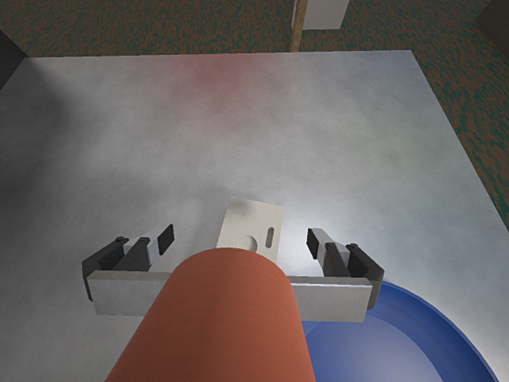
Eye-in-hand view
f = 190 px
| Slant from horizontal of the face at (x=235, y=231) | 0° |
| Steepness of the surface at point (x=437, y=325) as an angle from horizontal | 33° |
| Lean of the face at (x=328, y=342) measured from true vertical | 90° |
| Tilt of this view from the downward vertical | 23° |
